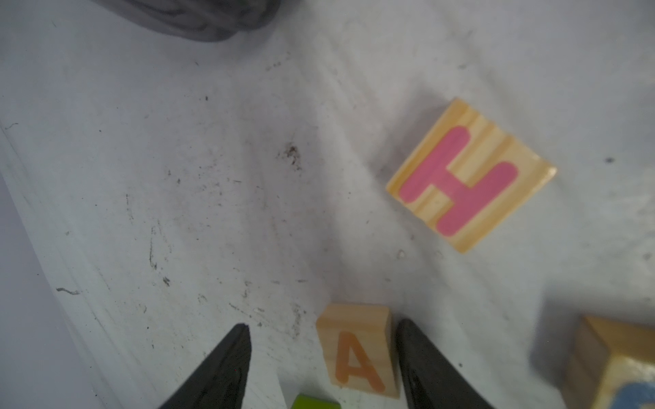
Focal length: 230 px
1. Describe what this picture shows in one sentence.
Two dark gripper fingers reach over a scuffed, pale surface with wooden letter blocks, a bit of something green and a dark object at the top edge.
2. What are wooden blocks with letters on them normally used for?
Playing and learning letters
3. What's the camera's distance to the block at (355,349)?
About 90 mm.
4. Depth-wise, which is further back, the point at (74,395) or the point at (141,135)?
The point at (74,395) is more distant.
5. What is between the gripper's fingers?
A small wooden block with an orange letter A
